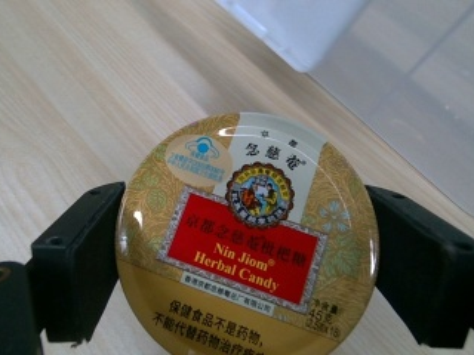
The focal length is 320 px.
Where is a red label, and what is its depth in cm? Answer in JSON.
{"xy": [262, 258], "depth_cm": 7.1}
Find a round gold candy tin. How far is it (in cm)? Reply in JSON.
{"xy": [246, 240], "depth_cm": 7.2}
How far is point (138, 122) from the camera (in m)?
0.180
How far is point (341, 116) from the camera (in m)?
0.182
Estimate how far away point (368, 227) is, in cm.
7.2
